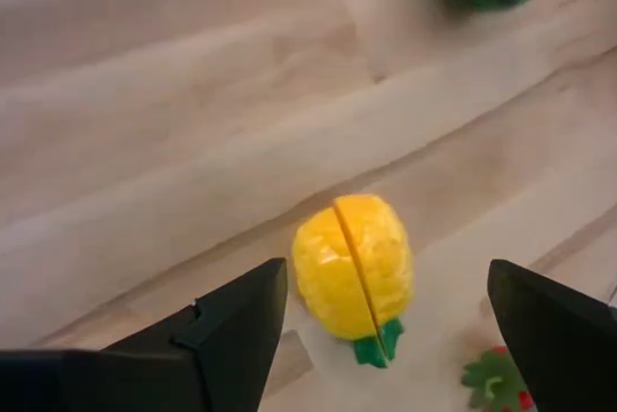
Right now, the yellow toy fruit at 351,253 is 2.9 cm from the gripper tips.
